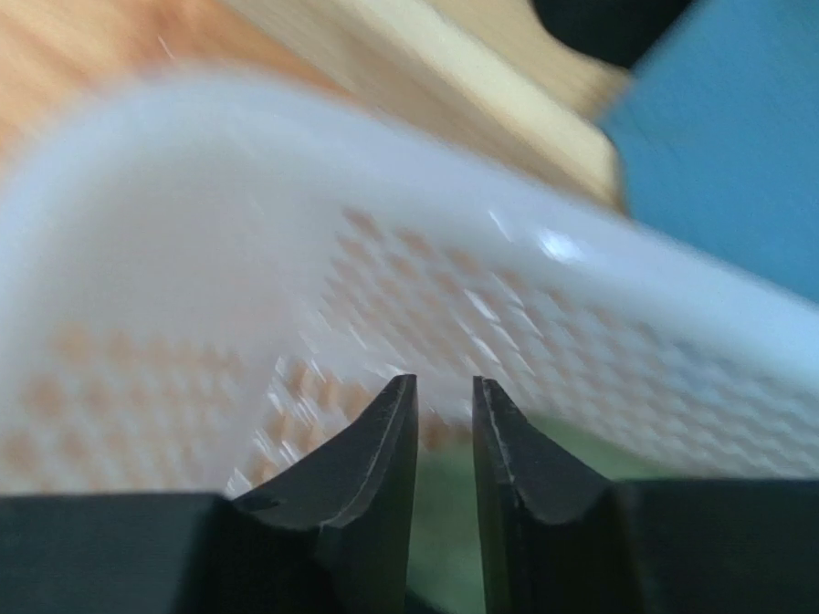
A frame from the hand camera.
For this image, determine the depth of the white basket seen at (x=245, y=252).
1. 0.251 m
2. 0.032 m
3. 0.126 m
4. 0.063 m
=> 3. 0.126 m
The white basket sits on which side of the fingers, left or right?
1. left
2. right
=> 1. left
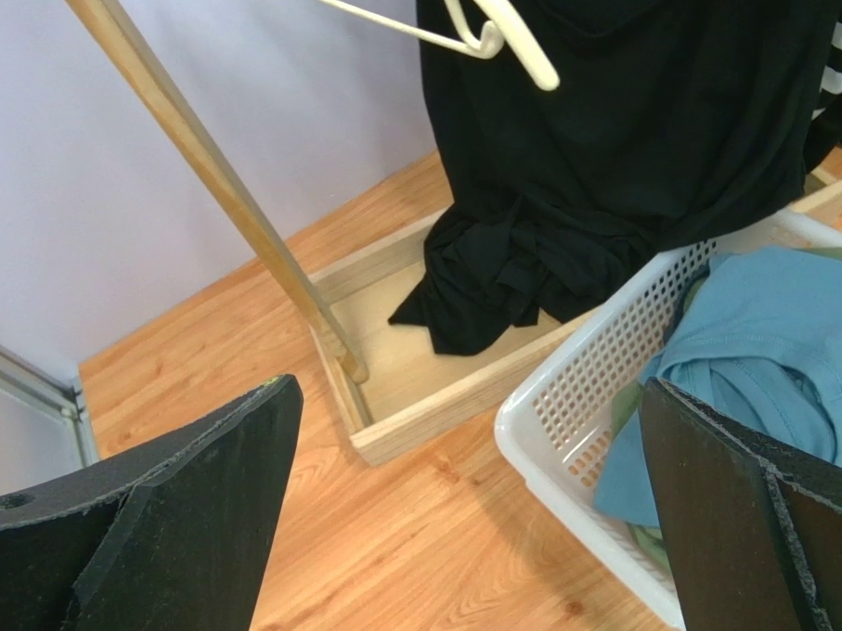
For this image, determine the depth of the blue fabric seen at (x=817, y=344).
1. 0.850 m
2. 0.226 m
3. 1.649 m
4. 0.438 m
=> 4. 0.438 m
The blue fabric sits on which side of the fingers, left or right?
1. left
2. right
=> 2. right
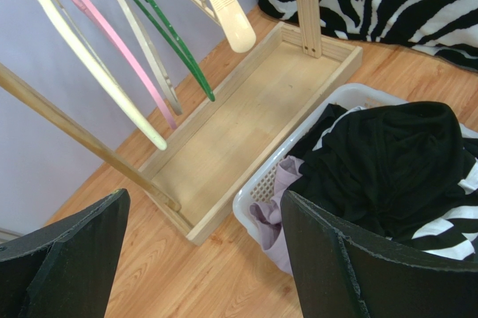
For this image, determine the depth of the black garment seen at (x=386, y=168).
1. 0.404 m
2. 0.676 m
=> 1. 0.404 m
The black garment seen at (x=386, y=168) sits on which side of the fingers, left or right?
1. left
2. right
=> 2. right
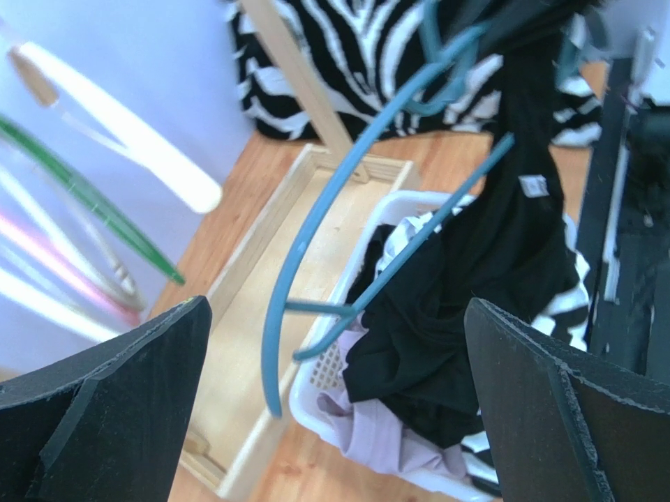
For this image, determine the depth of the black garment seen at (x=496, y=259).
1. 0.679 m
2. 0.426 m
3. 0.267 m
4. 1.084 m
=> 2. 0.426 m
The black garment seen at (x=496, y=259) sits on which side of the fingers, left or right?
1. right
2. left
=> 1. right
